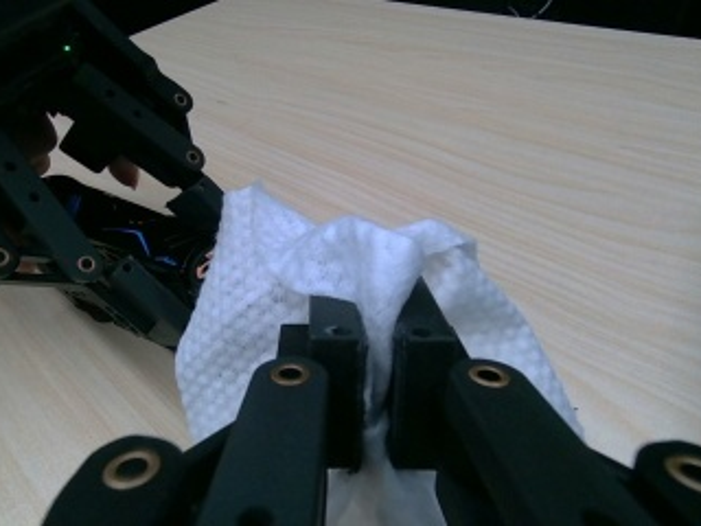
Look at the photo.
depth from camera for the wet wipe located at <342, 272> -> ~9 cm
I want to know how far the surface at <336, 121> is from the camera. -> ~33 cm
Which of the two, the surface at <699, 336> or the surface at <638, 220>, is further from the camera? -> The surface at <638, 220>
If you stretched a string from the surface at <336, 121> straight to the surface at <340, 406>, how long would it be? -> ~28 cm
Checking: how far is the surface at <423, 77> from my camera right now? -> ~37 cm
So how far away from us is the surface at <566, 27> in this picture? -> ~42 cm
Tell me the distance between the surface at <423, 77> and the wet wipe located at <342, 272>. -> ~32 cm
What is the depth value of the surface at <340, 406>? -> ~8 cm
